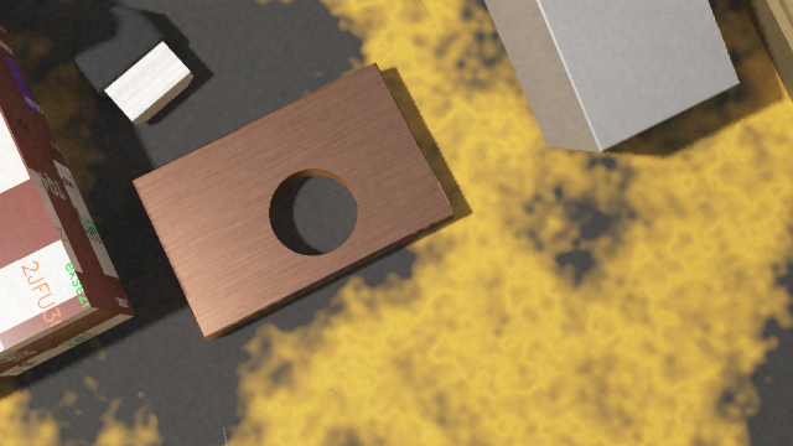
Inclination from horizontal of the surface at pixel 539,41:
90°
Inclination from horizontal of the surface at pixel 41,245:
0°
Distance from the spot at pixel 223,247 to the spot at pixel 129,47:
2.7 inches
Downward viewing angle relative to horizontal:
80°
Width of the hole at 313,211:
1.0 inches
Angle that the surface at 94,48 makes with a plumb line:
88°
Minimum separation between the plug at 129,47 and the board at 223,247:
0.7 inches
